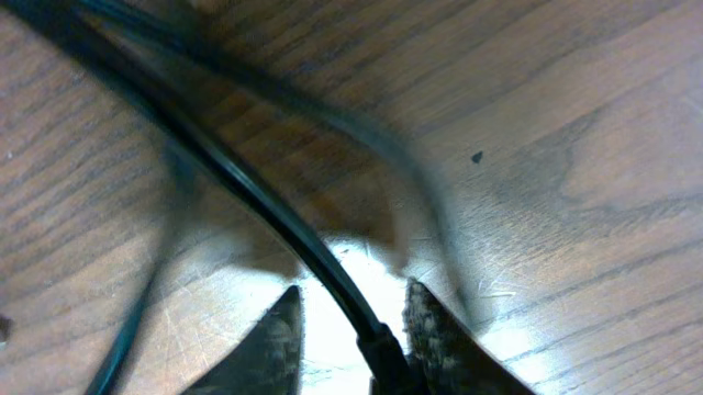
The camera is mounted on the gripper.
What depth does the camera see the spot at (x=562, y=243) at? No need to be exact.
108 mm
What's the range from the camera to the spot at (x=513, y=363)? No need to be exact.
124 mm
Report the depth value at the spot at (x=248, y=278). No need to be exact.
105 mm
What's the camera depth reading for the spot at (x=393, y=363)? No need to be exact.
88 mm
